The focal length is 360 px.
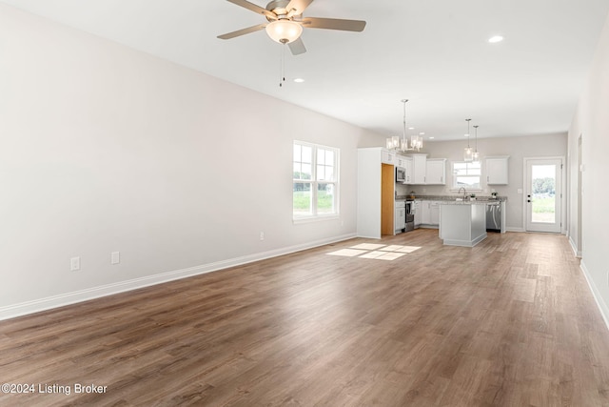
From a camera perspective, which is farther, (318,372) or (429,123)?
(429,123)

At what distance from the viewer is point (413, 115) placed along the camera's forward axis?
7.61 meters

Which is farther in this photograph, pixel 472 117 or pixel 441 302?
pixel 472 117

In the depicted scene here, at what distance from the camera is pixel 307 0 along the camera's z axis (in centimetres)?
257

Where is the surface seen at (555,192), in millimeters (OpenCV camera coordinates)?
(6824, -311, 9859)

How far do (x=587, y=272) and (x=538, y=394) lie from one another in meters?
3.51

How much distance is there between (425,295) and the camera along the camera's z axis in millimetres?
3986

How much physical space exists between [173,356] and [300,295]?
168 cm

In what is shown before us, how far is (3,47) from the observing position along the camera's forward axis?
3227mm

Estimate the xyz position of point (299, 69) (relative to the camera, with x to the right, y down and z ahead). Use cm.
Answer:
(-7, -179, 483)

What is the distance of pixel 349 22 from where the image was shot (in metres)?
2.74

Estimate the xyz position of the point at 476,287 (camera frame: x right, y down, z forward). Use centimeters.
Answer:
(204, 99, 429)

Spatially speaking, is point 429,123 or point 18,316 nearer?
point 18,316

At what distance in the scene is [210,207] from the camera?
5191 millimetres

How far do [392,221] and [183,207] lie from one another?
5.97 meters

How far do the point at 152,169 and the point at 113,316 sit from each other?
6.02 feet

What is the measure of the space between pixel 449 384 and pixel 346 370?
61 cm

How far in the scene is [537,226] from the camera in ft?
33.1

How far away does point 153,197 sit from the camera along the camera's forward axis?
444cm

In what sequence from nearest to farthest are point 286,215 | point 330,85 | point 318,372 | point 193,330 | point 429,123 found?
point 318,372 < point 193,330 < point 330,85 < point 286,215 < point 429,123

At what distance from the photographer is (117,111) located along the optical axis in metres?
4.05

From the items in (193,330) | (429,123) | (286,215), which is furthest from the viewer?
(429,123)

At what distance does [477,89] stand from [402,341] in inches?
178
